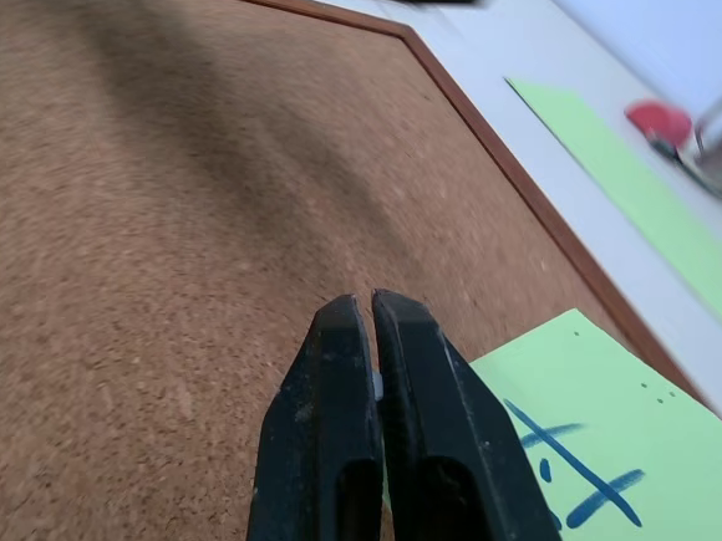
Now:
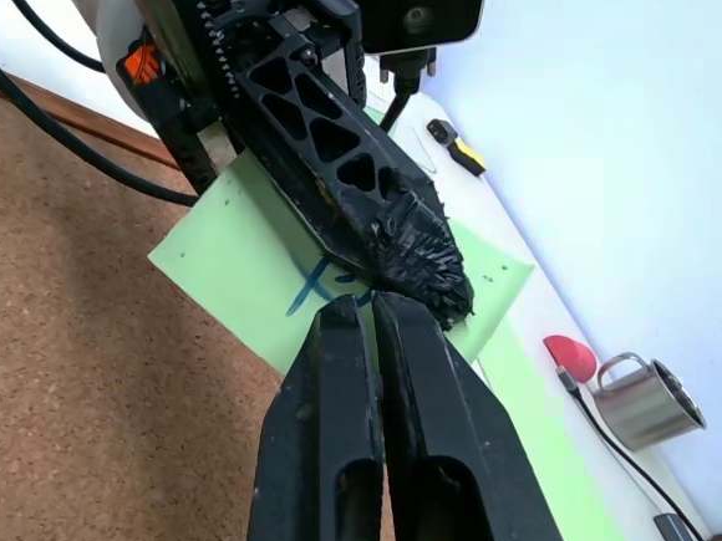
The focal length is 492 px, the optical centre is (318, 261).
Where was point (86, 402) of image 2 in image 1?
[140, 192]
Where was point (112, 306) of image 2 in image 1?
[141, 107]
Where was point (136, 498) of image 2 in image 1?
[221, 271]
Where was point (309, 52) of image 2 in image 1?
out of view
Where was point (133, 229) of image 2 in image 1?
[142, 38]
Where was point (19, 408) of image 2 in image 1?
[69, 201]
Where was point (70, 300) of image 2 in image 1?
[92, 104]
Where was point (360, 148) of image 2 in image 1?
out of view
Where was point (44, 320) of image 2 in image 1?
[70, 123]
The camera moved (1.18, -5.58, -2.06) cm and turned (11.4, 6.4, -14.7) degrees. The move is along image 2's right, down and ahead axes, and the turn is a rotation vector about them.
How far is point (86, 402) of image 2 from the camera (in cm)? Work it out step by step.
In image 1: (140, 192)
Lens distortion: small
Corrected for the turn = (140, 192) rotated by (-11.4, -6.4, 14.7) degrees = (91, 237)
Disparity in y = 237 - 402 = -165 px
Pixels from centre = 237 - 261 = -24 px
Depth = (focal length × move down - pixels from centre × move ahead) / disparity = (492 × (-5.58) - (-24) × (-2.06)) / (-165) = (-2745.36 - 49.44) / (-165) = -2794.8 / (-165) = 16.9 cm
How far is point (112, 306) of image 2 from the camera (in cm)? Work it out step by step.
In image 1: (141, 107)
Lens distortion: small
Corrected for the turn = (141, 107) rotated by (-11.4, -6.4, 14.7) degrees = (120, 159)
Disparity in y = 159 - 306 = -147 px
Pixels from centre = 159 - 261 = -102 px
Depth = (focal length × move down - pixels from centre × move ahead) / disparity = (492 × (-5.58) - (-102) × (-2.06)) / (-147) = (-2745.36 - 210.12) / (-147) = -2955.48 / (-147) = 20.1 cm
